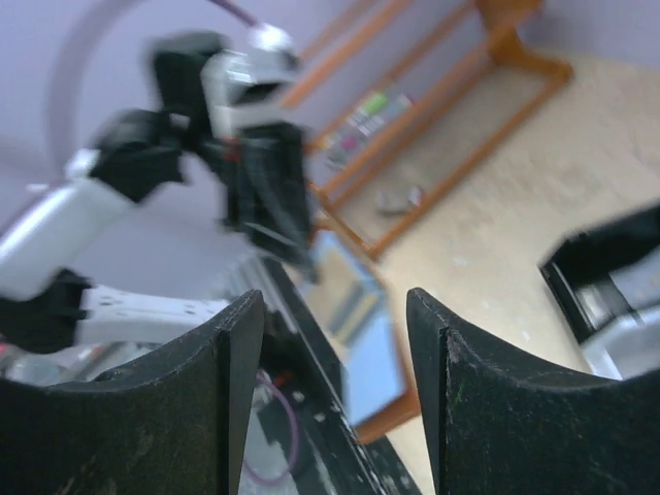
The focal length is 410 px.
Operator: Between the spot at pixel (184, 149) and the spot at pixel (607, 139), which is at greater depth?
Robot: spot at pixel (607, 139)
Operator: Of the spot at pixel (192, 258) and the spot at pixel (368, 449), which is a longer way from the camera?
Robot: spot at pixel (192, 258)
Operator: Estimate the real-world distance between the spot at pixel (208, 202) and the spot at pixel (184, 149). [cm] A rough figure will do.
Robot: 44
Operator: What's the depth of the spot at pixel (631, 177) in this frame? [cm] A rough figure will do.
Robot: 57
Operator: For this image, determine the depth of the spot at pixel (208, 202). [cm] A rough figure will do.
Robot: 80
